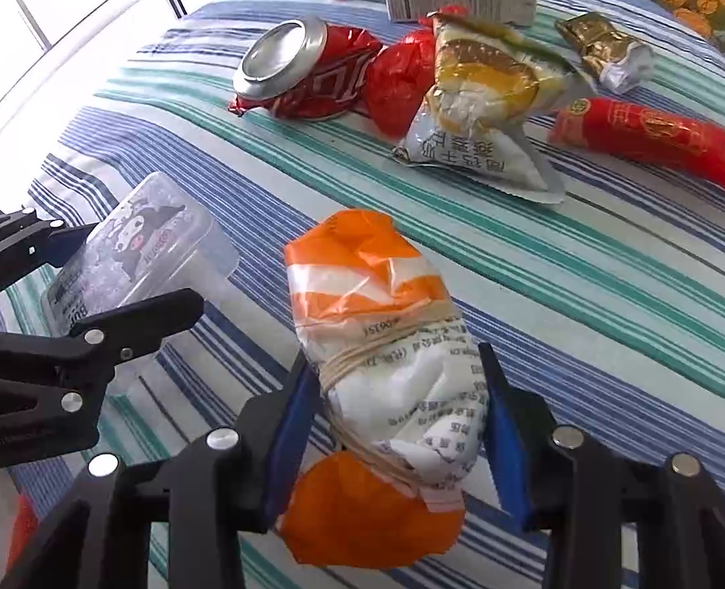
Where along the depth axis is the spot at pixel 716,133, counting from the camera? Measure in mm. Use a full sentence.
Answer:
The range from the camera to the spot at pixel 716,133 is 137 millimeters.
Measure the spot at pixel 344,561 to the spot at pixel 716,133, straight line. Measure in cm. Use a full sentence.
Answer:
The spot at pixel 344,561 and the spot at pixel 716,133 are 24.3 centimeters apart.
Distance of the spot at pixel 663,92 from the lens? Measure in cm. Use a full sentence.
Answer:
The estimated depth of the spot at pixel 663,92 from the camera is 20.2 centimeters.
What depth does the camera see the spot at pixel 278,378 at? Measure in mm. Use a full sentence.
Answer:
The distance from the camera to the spot at pixel 278,378 is 173 millimeters.
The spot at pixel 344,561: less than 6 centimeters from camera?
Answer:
no
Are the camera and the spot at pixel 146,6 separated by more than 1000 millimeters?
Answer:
yes
